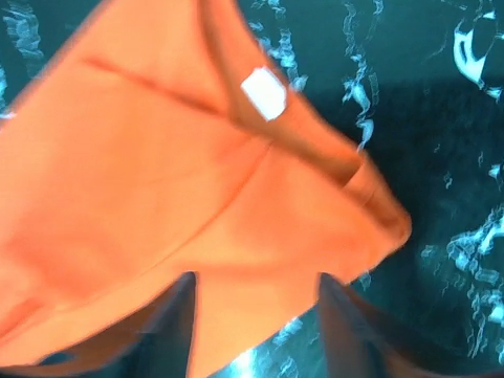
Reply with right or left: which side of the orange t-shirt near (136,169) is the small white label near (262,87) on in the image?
right
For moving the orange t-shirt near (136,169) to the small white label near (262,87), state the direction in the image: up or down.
up
